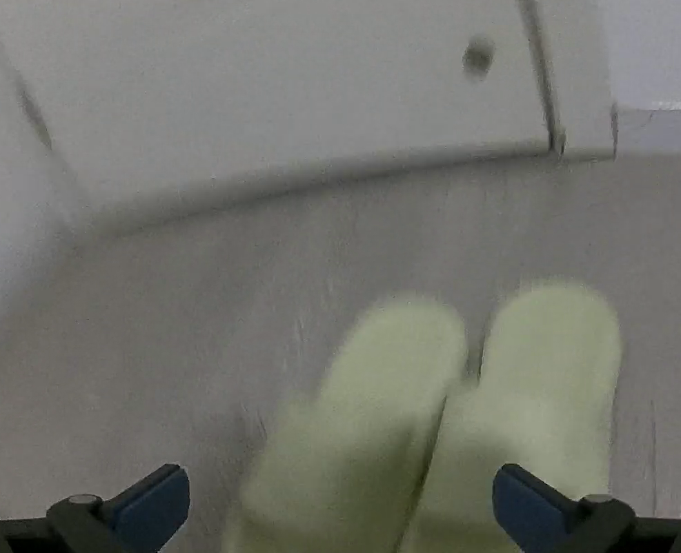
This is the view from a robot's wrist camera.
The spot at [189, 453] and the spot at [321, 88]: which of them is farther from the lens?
the spot at [321, 88]
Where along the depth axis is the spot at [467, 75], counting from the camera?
22.6 inches
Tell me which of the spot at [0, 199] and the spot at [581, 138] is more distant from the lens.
the spot at [0, 199]
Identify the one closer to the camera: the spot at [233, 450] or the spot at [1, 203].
the spot at [233, 450]
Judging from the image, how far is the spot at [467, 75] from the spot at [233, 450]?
19.1 inches
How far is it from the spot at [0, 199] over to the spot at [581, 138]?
37.1 inches
